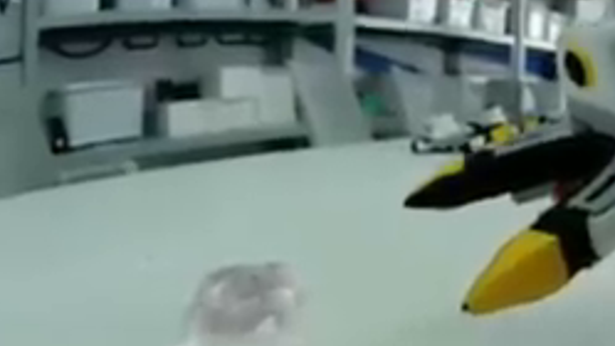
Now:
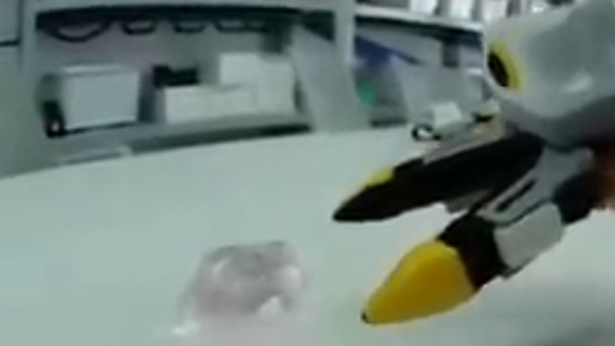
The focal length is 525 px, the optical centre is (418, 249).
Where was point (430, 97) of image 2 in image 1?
[431, 108]
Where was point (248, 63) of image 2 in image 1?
[249, 76]
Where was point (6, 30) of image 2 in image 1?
[8, 47]
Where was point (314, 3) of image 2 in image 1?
[314, 15]
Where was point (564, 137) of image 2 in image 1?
moved
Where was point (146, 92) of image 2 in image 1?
[150, 107]
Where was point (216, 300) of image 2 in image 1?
[216, 320]
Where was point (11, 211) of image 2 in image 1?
[17, 231]
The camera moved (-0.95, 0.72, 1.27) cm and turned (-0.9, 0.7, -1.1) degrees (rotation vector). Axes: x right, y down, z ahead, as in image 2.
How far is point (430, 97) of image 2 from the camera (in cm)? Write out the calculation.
Same point in image 1: (431, 108)
Lens distortion: small
Corrected for the turn = (431, 108) rotated by (0.9, -0.7, 1.1) degrees = (427, 99)
Disparity in x = 427 − 430 = -3 px, too small to triangulate
Depth by eye ≈ 285.9 cm
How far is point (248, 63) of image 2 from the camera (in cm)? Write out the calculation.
Same point in image 1: (249, 76)
Lens distortion: too large to triangulate
Depth by eye ≈ 208.2 cm
